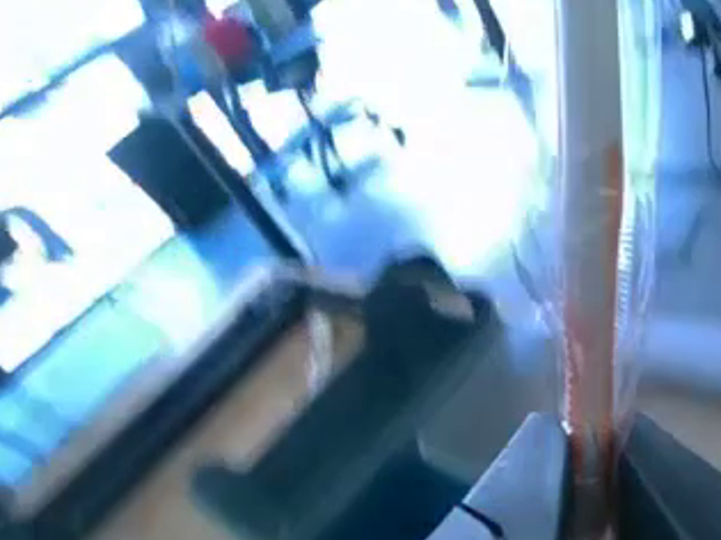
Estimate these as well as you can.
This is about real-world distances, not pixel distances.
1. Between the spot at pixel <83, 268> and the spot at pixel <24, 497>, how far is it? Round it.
10 feet
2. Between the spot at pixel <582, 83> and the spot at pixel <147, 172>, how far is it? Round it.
12 feet
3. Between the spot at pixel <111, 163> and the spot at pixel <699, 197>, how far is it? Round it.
9 feet
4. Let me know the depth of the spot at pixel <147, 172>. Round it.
12 feet
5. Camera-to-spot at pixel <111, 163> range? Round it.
12 feet
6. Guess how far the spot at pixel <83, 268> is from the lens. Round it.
12 feet
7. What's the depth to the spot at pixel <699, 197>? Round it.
7 feet
